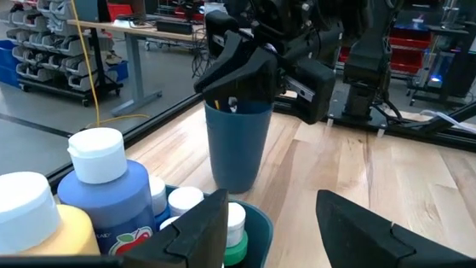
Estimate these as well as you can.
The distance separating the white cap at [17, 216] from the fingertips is 9.7 cm.
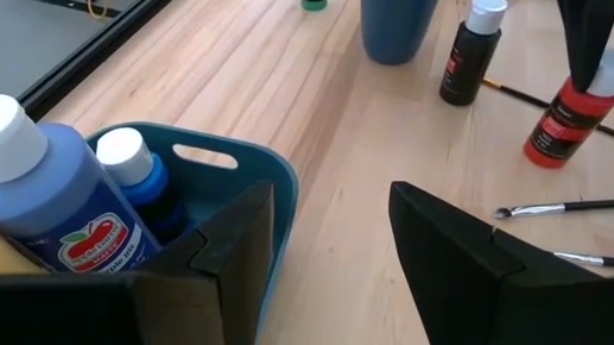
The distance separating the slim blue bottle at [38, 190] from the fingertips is 11.8 cm.
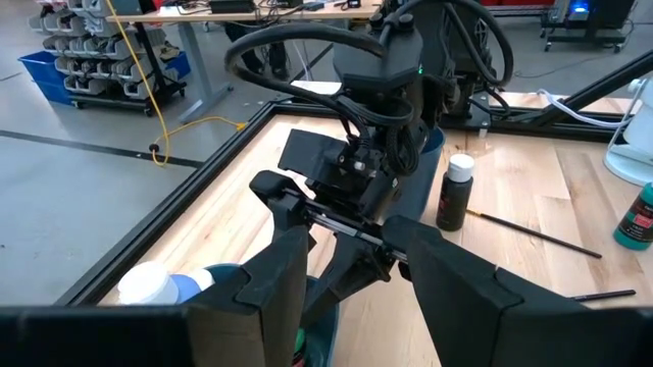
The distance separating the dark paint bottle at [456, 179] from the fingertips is 29.5 cm.
